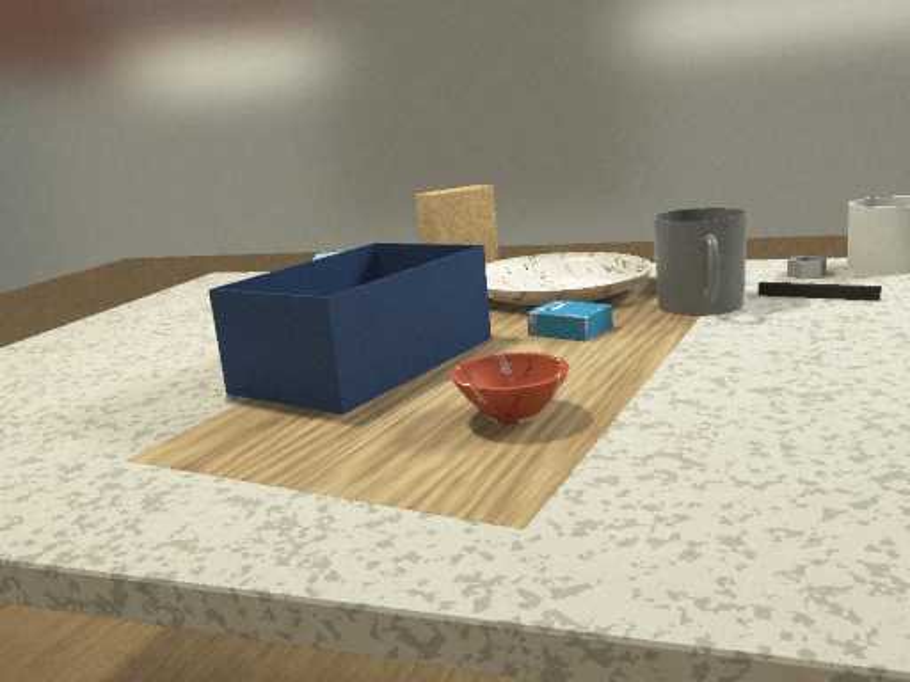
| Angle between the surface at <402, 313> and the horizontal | 90° |
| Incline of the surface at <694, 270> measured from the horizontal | 88° |
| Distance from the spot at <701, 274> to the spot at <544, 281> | 27 cm |
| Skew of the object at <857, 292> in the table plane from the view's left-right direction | 33° |
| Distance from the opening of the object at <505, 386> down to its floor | 3 cm |
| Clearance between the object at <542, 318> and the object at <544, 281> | 3 cm |
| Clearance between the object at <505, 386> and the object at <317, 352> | 8 cm |
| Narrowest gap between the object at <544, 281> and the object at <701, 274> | 3 cm |
